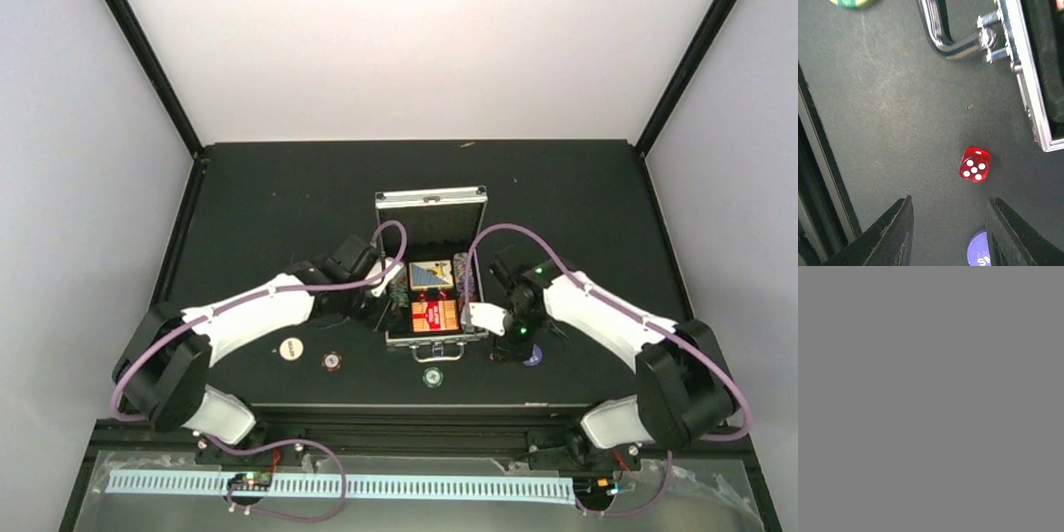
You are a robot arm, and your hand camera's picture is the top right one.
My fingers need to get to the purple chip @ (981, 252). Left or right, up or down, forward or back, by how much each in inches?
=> 0.9 inches right, then 2.8 inches down, then 1.2 inches forward
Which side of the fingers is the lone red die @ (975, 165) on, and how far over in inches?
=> 0.6 inches right
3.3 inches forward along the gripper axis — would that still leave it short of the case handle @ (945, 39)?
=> no
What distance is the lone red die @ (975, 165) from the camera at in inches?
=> 4.8 inches
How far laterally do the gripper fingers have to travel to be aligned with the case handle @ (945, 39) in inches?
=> 0.1 inches left
